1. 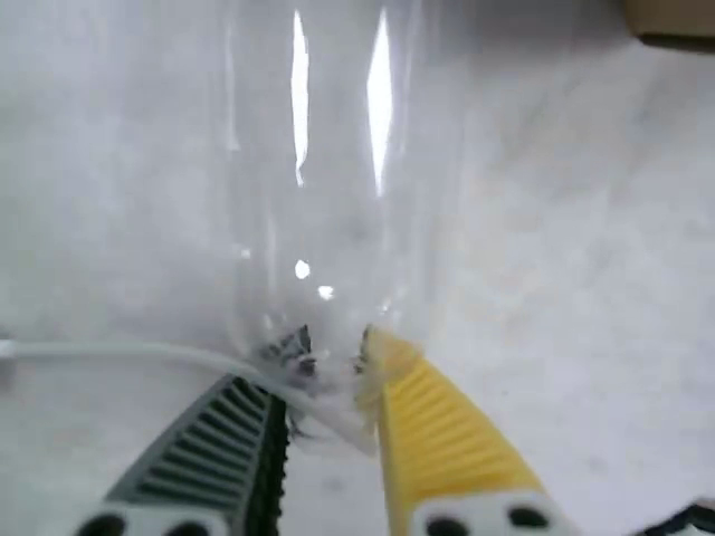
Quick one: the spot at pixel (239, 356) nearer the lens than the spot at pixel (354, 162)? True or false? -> false
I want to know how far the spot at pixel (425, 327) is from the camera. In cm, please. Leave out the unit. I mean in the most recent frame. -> 14.0
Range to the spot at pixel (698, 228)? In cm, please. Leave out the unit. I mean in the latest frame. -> 12.6
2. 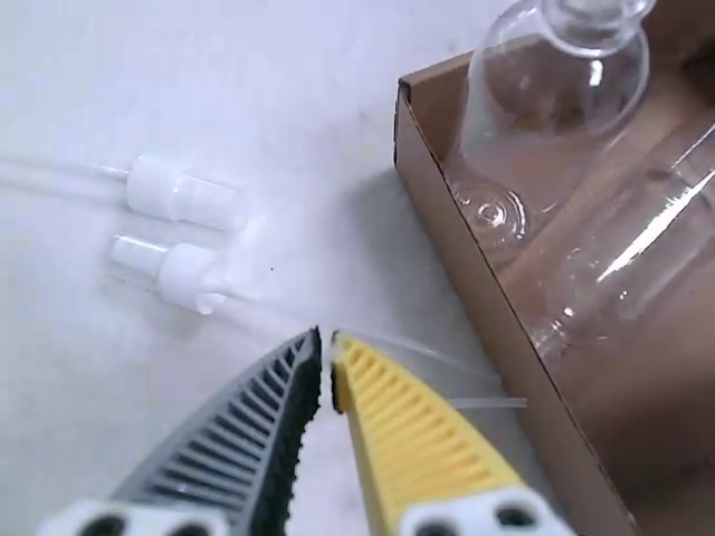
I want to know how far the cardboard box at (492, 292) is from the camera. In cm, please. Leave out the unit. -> 17.8
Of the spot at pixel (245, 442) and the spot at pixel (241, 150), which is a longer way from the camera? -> spot at pixel (241, 150)
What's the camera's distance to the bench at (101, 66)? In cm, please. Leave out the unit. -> 28.8
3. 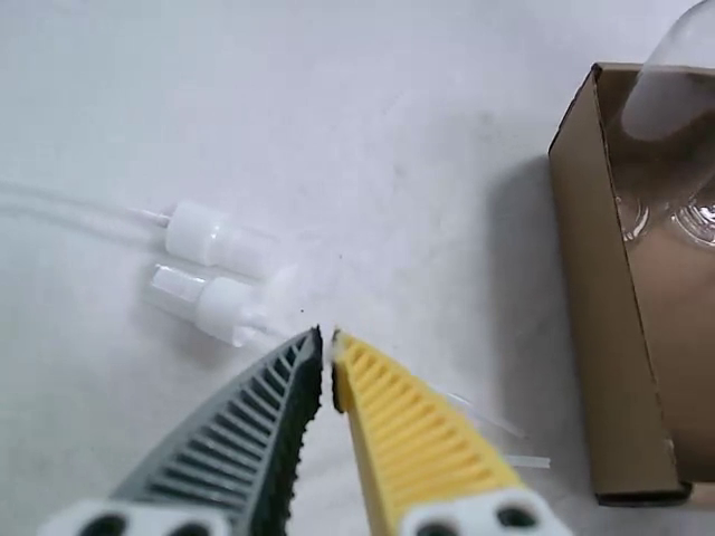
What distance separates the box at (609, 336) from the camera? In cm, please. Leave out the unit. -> 20.5
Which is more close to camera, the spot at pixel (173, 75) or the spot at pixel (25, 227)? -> spot at pixel (25, 227)
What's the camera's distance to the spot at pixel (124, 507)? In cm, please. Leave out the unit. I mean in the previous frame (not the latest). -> 7.6
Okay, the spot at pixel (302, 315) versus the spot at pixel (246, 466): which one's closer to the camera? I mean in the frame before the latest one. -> spot at pixel (246, 466)
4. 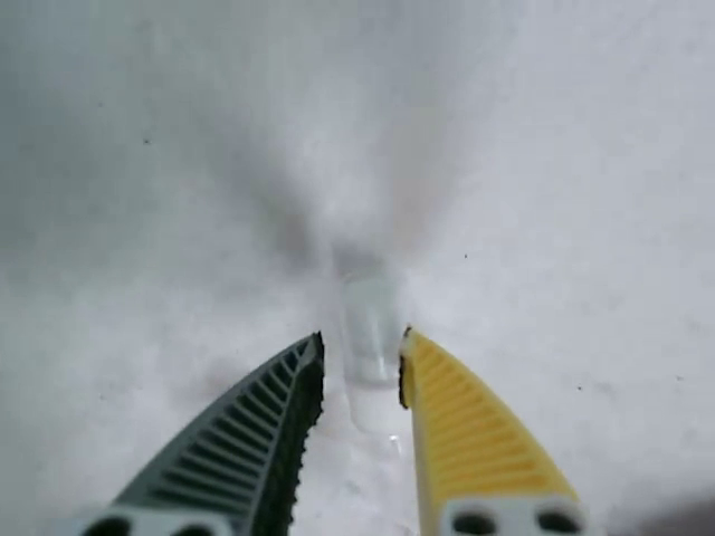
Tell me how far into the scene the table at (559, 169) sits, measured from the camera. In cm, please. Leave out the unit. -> 12.4
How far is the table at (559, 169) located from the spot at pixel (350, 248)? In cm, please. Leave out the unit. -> 5.5
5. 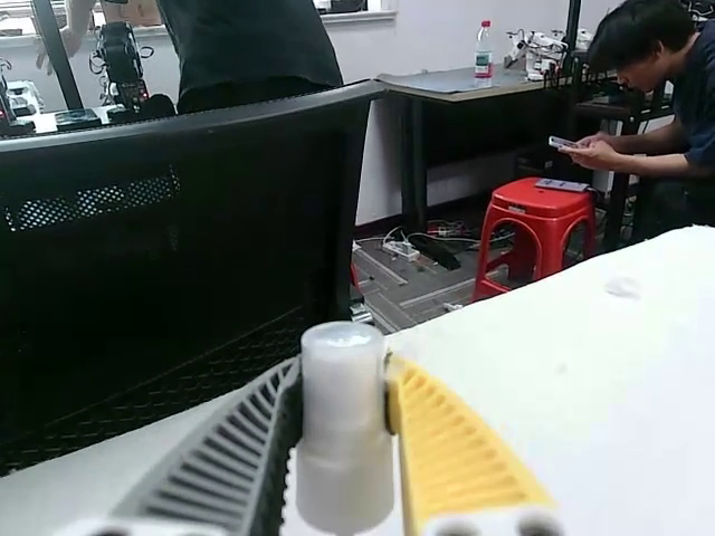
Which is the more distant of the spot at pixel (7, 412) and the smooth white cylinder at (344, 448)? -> spot at pixel (7, 412)
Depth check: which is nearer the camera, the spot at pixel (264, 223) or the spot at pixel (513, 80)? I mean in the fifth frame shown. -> spot at pixel (264, 223)
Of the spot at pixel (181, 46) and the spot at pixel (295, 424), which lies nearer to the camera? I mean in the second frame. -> spot at pixel (295, 424)
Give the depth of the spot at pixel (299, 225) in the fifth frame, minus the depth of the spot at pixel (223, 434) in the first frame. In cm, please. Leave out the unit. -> 37.6
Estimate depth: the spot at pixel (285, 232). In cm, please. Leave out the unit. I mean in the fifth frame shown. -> 47.0
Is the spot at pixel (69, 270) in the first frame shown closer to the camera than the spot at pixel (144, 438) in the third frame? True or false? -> true
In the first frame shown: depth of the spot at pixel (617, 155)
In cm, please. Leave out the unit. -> 12.0
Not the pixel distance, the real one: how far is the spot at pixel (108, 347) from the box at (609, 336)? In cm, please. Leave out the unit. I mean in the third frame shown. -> 22.1
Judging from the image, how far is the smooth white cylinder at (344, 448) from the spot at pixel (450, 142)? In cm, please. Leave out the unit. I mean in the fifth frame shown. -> 215.6
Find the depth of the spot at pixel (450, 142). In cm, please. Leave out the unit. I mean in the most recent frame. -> 215.6
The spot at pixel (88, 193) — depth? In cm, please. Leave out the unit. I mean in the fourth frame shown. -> 12.6
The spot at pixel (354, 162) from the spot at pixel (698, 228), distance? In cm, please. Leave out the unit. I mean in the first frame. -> 8.7
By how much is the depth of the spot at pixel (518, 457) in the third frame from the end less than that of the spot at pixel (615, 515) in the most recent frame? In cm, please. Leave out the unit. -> 5.6
